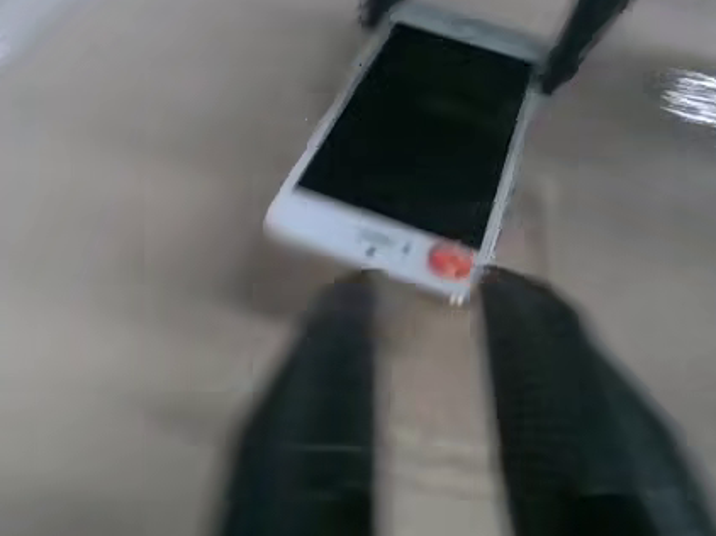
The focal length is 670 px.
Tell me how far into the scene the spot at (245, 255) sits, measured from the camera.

19.1 centimetres.

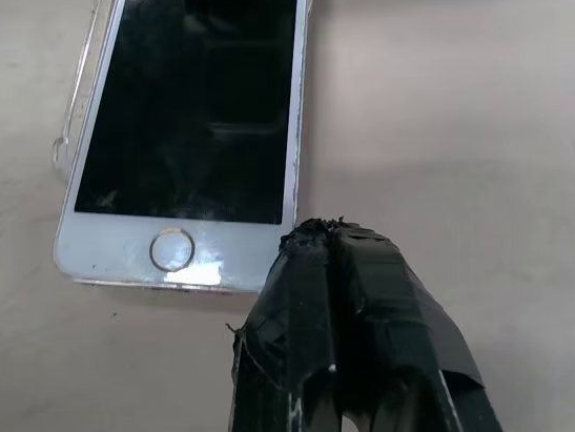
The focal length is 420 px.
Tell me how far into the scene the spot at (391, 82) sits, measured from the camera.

12.8 centimetres.

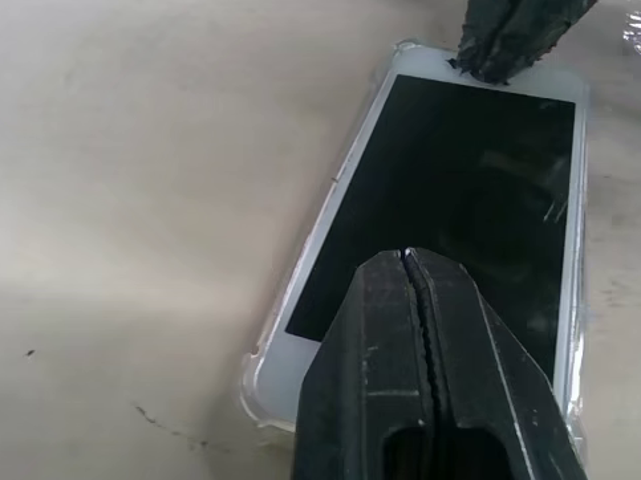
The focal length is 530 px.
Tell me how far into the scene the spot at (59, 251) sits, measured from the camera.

11.8 centimetres.

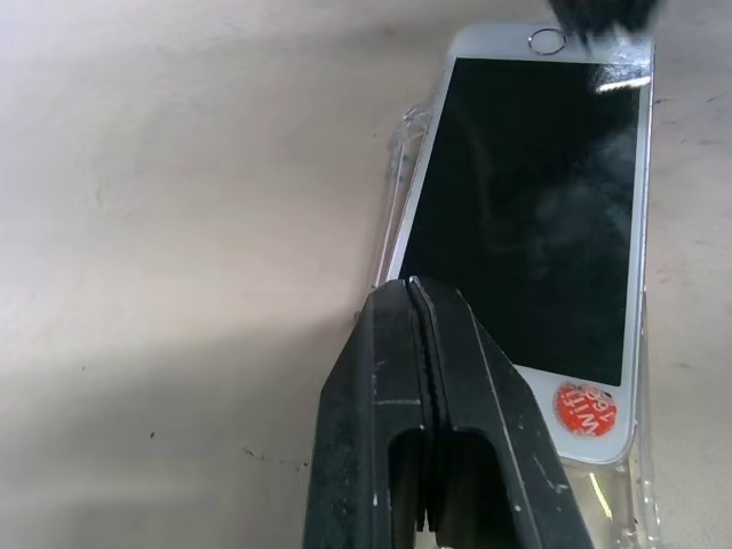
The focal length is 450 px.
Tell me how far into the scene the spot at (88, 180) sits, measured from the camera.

14.0 centimetres.

